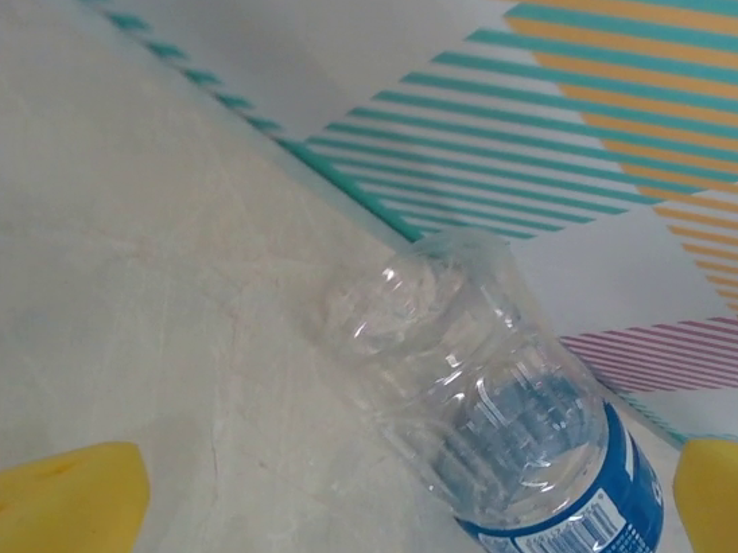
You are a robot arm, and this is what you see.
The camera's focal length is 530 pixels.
Operator: With scissors working down from the picture's top, which of the blue label at 594,546 or the bottle at 492,412 do they reach first?
a: the bottle b: the blue label
Robot: a
Operator: From the point of view of a person staring straight into this camera, is the bottle at 492,412 toward their left or right?
a: right b: left
Robot: b
